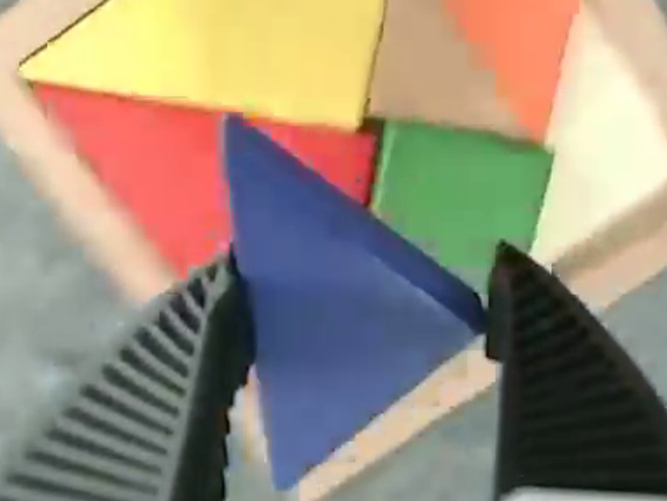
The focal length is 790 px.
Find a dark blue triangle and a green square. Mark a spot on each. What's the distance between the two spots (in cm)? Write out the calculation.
Dark blue triangle: at (329, 323), depth ≈ 11.7 cm
Green square: at (461, 190), depth ≈ 16.0 cm
Offset in the image plane ≈ 3.2 cm
Depth offset = 16.0 − 11.7 = 4.3 cm
Total distance = √(offset in the image plane² + depth offset²) = √(3.2² + 4.3²) = 5.4 cm
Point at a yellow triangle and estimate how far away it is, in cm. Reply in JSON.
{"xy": [251, 6], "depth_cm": 15.3}
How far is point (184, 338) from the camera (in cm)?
10.4
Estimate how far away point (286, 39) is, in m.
0.155
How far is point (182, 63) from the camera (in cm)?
15.5
